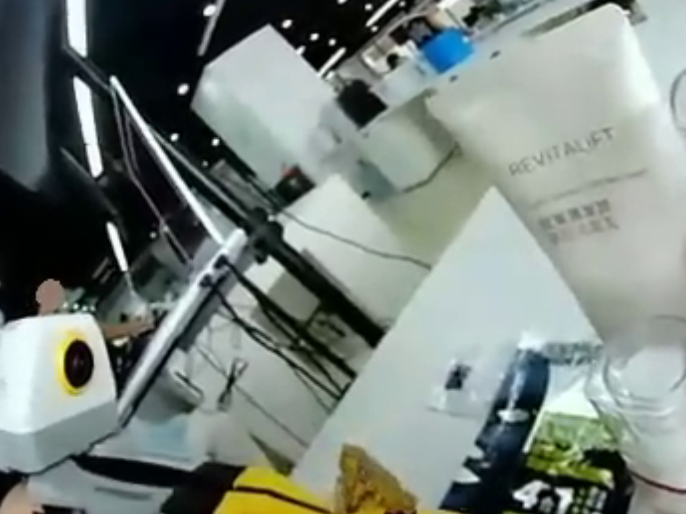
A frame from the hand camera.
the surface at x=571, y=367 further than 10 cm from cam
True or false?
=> True
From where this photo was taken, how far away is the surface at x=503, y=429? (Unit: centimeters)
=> Around 23.0 cm
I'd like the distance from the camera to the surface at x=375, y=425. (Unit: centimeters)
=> Around 34.3 cm
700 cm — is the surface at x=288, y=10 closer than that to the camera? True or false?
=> True
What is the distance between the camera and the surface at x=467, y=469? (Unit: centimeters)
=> Around 22.7 cm
